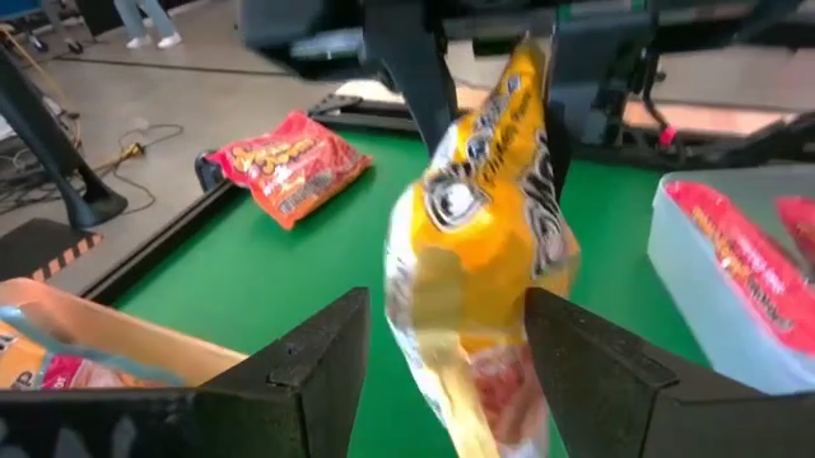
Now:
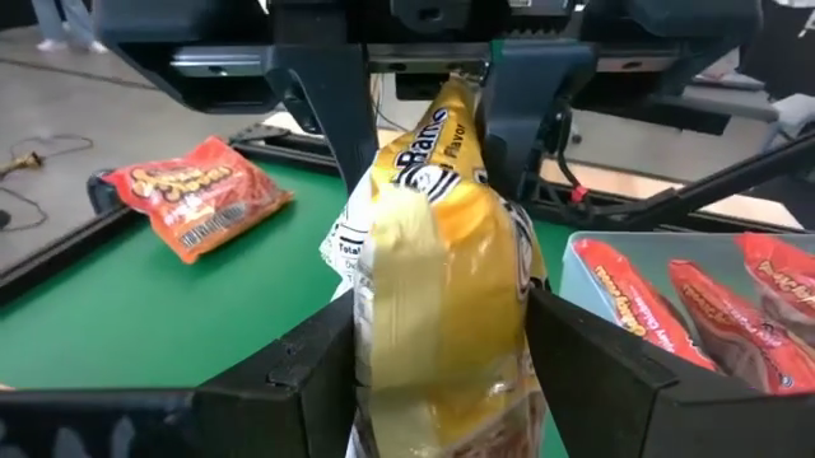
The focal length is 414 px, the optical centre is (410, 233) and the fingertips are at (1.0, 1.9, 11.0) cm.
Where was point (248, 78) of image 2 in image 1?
[347, 58]
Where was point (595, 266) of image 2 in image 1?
[691, 208]
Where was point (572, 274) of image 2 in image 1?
[664, 218]
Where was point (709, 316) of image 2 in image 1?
out of view
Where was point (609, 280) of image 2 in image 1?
[707, 222]
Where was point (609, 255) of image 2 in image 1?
[706, 196]
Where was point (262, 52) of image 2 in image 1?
[358, 40]
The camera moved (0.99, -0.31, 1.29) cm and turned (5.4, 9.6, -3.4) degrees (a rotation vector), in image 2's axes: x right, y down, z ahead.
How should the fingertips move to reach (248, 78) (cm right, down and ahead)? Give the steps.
Same point in image 1: (347, 58)
Lens distortion: small
With the camera's turn undone = (347, 58) rotated by (-5.4, -9.6, 3.4) degrees = (287, 91)
Disparity in x = 287 − 248 = 39 px
Pixels from centre = 287 − 410 = -123 px
Depth = (focal length × move right − pixels from centre × move ahead) ÷ disparity = (414 × 0.99 − (-123) × 1.29) ÷ 39 = (409.86 − (-158.67)) ÷ 39 = 568.53 ÷ 39 = 14.6 cm
Right of the camera = (x − centre x) × depth ÷ focal length = (248 − 410) × 14.6 ÷ 414 = -5.7 cm
Down from the camera = (y − centre y) × depth ÷ focal length = (78 − 233) × 14.6 ÷ 414 = -5.5 cm
Offset = (right, down, depth) − fingertips = (-5.7, -5.5, 14.6) − (1.0, 1.9, 11.0) = (-6.7, -7.4, 3.6) cm
Between the fingers? no
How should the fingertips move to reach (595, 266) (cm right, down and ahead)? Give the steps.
Same point in image 1: (691, 208)
Lens distortion: small
With the camera's turn undone = (691, 208) rotated by (-5.4, -9.6, 3.4) degrees = (599, 261)
Disparity in y = 261 − 266 = -5 px, too small to triangulate
Depth ≈ 29.1 cm
Right of the camera = (x − centre x) × depth ÷ focal length = (595 − 410) × 29.1 ÷ 414 = 13.0 cm
Down from the camera = (y − centre y) × depth ÷ focal length = (266 − 233) × 29.1 ÷ 414 = 2.3 cm
Offset = (right, down, depth) − fingertips = (13.0, 2.3, 29.1) − (1.0, 1.9, 11.0) = (12.0, 0.4, 18.1) cm
Between the fingers? no
